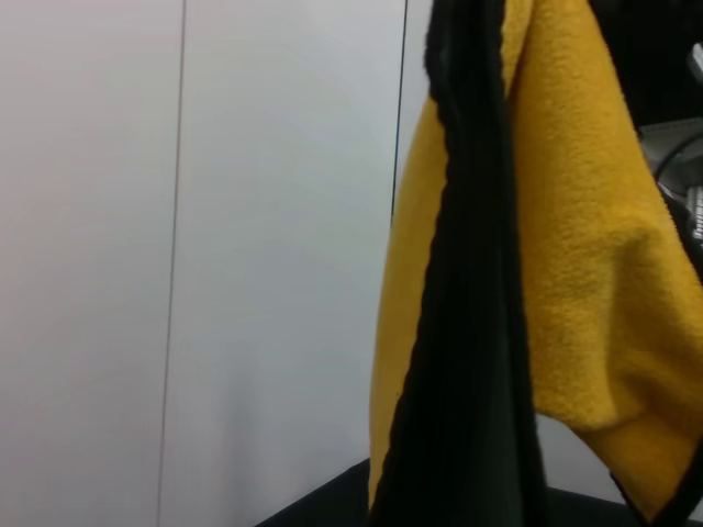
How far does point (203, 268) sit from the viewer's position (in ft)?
1.724

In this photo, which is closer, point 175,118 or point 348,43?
point 175,118

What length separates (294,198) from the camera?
625 mm

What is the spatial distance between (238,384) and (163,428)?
0.085 meters

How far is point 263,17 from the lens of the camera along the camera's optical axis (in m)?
0.571

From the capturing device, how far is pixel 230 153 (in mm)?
547

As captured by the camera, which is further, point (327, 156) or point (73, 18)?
point (327, 156)

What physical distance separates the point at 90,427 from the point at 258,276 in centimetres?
19.7

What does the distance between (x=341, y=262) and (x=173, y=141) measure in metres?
0.256

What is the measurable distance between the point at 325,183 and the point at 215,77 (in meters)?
0.174

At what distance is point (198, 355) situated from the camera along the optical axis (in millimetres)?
524

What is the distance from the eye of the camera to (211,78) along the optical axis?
1.720ft

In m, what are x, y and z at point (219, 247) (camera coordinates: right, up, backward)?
(-0.101, 0.015, -0.540)

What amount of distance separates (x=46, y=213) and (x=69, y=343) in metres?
0.082

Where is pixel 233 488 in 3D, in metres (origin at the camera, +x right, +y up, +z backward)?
(-0.093, -0.187, -0.567)

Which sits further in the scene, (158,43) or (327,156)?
(327,156)

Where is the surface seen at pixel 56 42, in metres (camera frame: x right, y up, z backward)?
(-0.173, 0.135, -0.406)

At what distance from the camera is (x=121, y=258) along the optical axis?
453mm

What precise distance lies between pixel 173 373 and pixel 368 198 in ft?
1.061

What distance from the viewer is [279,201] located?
60.4cm

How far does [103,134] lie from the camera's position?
43.8 centimetres
